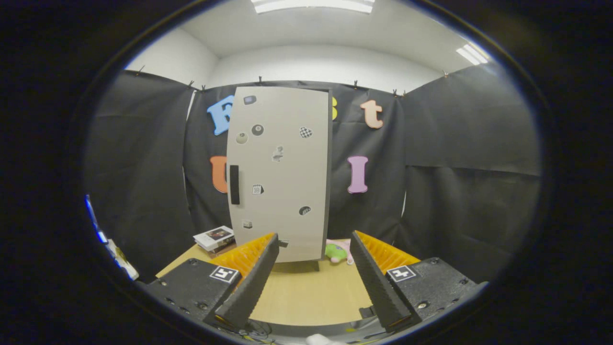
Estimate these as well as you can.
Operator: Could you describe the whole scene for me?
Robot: A tall pale unit with a dark handle and several stickers or magnets stands in the middle, partly hiding big colourful letters on black curtains. There is a small stack of what look like books on the left of the light wooden table and a green and pink item on the right. Two black and orange gripper fingers reach in from the bottom, and ceiling lights show above white walls.
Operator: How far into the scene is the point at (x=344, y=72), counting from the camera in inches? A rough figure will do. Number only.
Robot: 45
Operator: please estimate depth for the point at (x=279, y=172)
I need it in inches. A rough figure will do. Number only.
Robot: 21
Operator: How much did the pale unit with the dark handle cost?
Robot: The photo can't tell.
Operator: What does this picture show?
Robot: A wide-angle view past two gripper fingers shows a pale cabinet-like unit with stickers on it, standing at a light wooden table in front of black curtains hung with colourful letters.
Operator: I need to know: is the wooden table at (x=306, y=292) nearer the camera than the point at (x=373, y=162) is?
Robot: Yes
